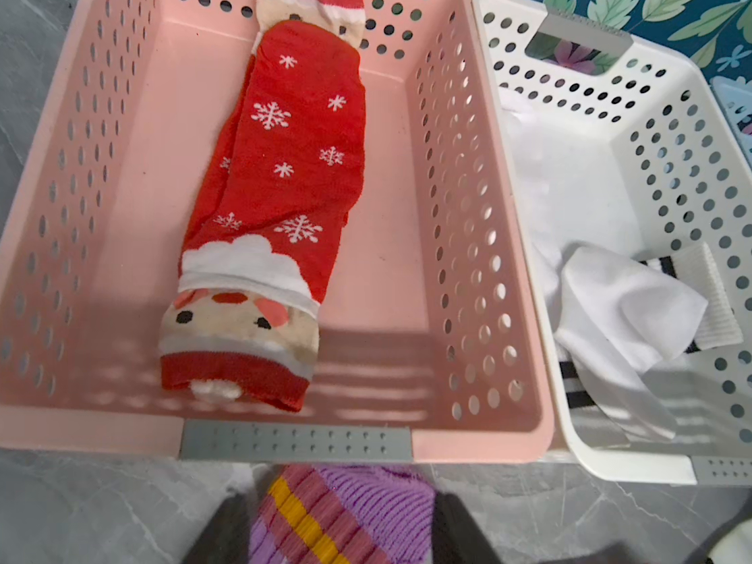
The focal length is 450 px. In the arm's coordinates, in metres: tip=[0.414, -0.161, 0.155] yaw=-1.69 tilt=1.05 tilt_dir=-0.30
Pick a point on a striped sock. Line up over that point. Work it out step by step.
Striped sock: at (332, 560)
Spot straight below the gripper: (256, 540)
Gap right in the image: about 0.035 m
Gap up in the image: about -0.007 m
Image right, in the arm's axes = (cos(yaw), sin(yaw)) = (cos(-1.69), sin(-1.69)) = (-0.119, -0.993)
Image up, in the arm's axes = (-sin(yaw), cos(yaw)) = (0.993, -0.119)
Move = gap right * image right + gap up * image up = 0.035 * (-0.119, -0.993) + (-0.007) * (0.993, -0.119) = (-0.011, -0.034) m
Goal = tip + move = (0.414, -0.161) + (-0.011, -0.034) = (0.403, -0.195) m
Length of the move = sqrt((-0.011)^2 + (-0.034)^2) = 0.036 m
Lined up to begin with (within 0.02 m)? 0.036 >= 0.02, so no
